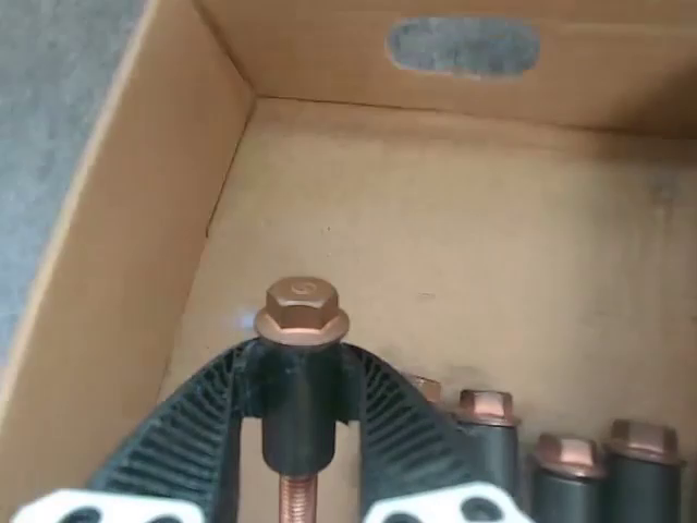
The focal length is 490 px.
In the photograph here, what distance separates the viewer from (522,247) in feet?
0.73

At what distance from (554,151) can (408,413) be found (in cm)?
18.0

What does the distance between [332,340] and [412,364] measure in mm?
118

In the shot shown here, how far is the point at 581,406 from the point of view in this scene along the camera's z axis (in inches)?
7.81

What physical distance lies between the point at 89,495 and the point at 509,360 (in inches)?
6.87

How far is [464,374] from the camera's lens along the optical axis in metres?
0.21

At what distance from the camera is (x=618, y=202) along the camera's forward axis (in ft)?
0.72

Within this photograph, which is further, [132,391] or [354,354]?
[132,391]

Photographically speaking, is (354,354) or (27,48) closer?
(354,354)

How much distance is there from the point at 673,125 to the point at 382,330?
155mm

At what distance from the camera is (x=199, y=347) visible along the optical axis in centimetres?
24.8

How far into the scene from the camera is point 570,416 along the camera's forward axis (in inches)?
7.81

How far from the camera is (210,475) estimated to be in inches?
3.19

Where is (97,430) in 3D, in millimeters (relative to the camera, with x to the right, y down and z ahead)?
(-107, 78, 219)

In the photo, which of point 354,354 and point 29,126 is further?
point 29,126

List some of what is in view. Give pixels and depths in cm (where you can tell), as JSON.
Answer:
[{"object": "black sleeve", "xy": [293, 402], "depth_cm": 11.0}, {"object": "open cardboard box", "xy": [120, 218]}, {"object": "copper bolt", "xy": [303, 314], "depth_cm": 10.8}]

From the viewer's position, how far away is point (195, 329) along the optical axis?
25.2 cm

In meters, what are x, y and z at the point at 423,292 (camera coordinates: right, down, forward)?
(0.038, 0.018, 0.227)
